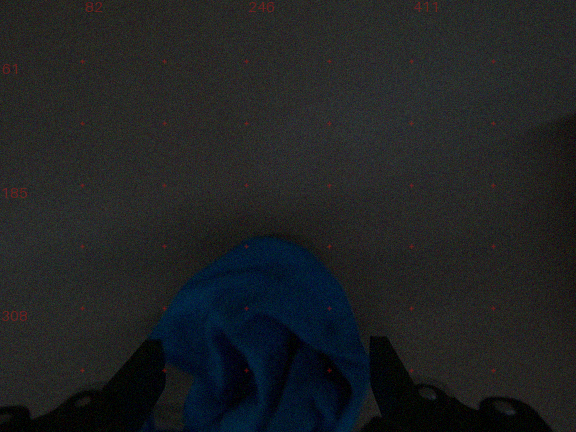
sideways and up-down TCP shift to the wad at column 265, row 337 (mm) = left by 1 / up by 2
